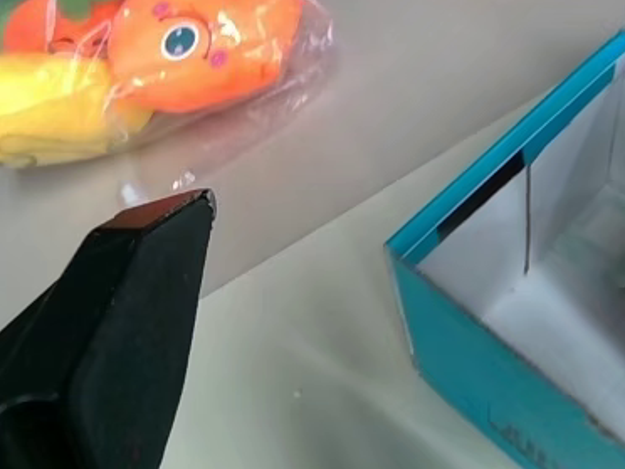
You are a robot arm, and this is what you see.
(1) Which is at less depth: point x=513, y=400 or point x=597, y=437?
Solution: Pretty sure it's point x=597, y=437.
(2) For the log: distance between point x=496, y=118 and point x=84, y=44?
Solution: Close to 7.5 inches.
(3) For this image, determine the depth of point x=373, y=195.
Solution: That's 11.3 inches.
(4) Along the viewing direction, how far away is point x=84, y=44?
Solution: 12.0 inches from the camera.
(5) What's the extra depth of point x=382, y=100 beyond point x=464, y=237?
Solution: 4.5 inches behind.
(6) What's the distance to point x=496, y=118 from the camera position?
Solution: Roughly 11.9 inches from the viewpoint.
